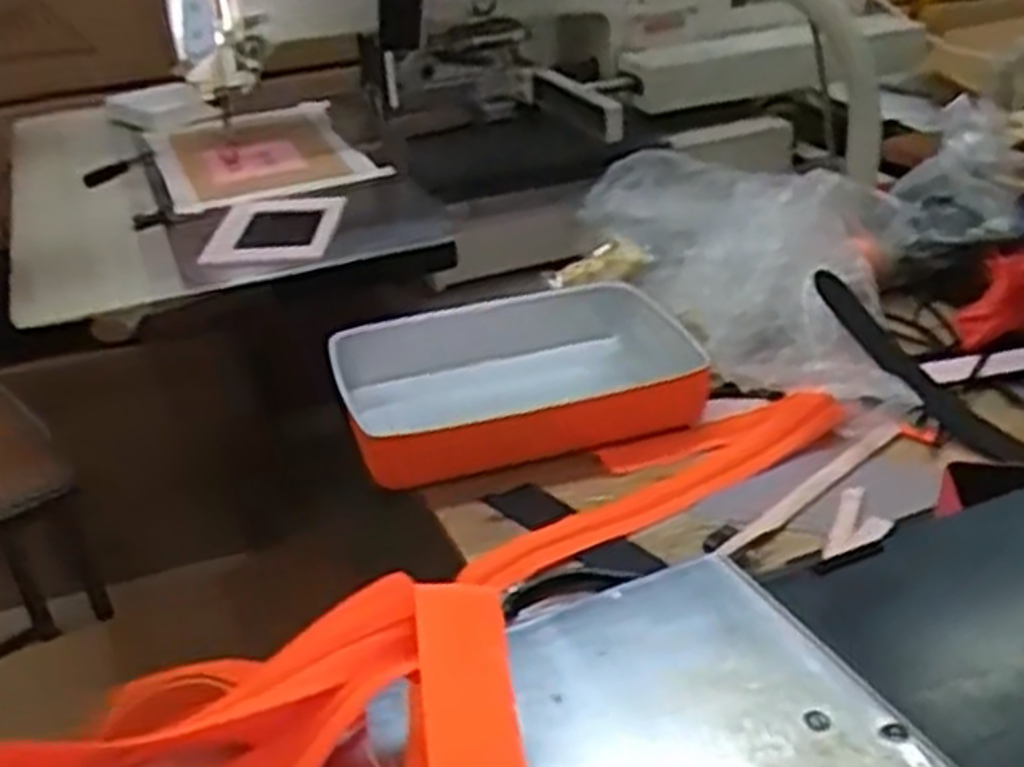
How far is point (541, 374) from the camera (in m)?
0.824
